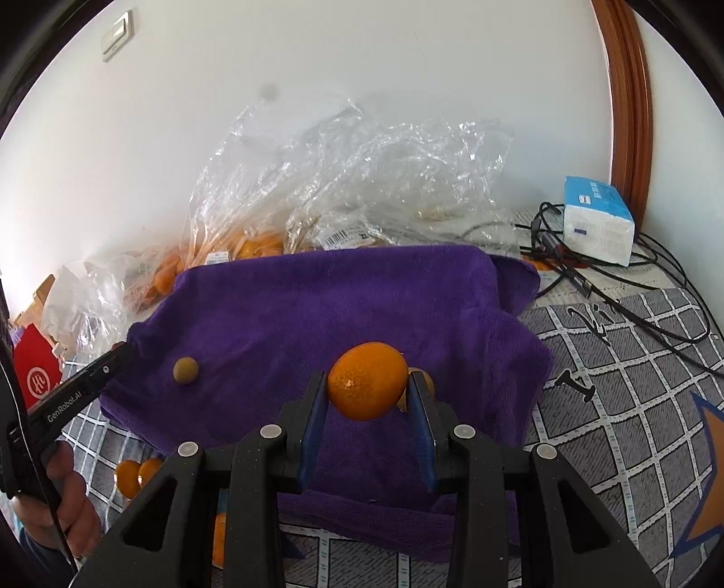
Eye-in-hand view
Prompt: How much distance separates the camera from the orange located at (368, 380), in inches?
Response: 4.1

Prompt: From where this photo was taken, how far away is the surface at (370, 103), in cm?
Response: 28.5

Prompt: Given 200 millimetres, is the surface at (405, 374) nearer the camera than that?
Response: yes

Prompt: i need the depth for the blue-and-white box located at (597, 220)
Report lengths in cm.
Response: 20.5

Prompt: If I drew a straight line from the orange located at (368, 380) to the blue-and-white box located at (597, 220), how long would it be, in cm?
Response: 28.6

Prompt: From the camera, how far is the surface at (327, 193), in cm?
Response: 30.7

